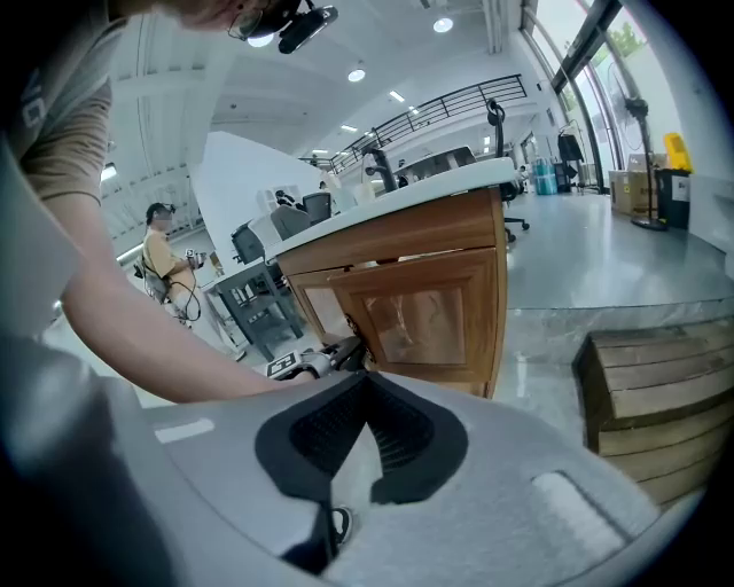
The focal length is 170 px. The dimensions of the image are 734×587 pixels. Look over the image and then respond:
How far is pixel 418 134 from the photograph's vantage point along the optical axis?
4.19 metres

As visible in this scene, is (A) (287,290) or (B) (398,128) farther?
(B) (398,128)

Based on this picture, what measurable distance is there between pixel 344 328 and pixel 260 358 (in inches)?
51.81

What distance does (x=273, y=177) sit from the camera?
3271 millimetres

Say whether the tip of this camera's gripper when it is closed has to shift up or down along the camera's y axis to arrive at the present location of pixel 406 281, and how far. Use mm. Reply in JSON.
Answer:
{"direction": "up", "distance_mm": 61}

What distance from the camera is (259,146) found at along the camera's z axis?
299.0 centimetres

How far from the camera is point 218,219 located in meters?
2.15

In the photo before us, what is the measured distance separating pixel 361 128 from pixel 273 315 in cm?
685.1

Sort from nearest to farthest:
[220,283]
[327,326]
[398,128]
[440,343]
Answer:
1. [440,343]
2. [327,326]
3. [220,283]
4. [398,128]

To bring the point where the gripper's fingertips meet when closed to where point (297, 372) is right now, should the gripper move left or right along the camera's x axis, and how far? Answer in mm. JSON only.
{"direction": "left", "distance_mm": 94}

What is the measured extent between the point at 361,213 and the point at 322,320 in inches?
15.37

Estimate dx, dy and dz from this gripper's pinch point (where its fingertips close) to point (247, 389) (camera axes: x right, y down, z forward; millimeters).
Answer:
(-132, 67, 54)

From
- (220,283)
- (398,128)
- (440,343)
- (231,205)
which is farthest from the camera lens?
(398,128)

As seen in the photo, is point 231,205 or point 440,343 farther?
point 231,205

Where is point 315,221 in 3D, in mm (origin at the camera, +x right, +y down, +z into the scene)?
(-648, -814, 2072)

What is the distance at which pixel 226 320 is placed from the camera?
210.0 centimetres

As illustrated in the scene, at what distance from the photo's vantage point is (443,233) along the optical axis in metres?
0.22

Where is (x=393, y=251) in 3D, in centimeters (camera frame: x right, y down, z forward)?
(4.3, -5.6, 27.6)

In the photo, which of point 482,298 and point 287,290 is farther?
point 287,290

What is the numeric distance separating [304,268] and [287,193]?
4.08 metres

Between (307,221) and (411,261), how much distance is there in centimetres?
132.4

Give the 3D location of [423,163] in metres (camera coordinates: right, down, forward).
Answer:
(0.398, -0.870, 1.050)

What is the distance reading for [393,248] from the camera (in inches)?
10.73

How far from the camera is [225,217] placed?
230.0 centimetres

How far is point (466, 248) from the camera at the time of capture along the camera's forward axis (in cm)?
21.2

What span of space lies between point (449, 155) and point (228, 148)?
163.18 inches

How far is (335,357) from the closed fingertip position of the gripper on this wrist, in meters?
0.18
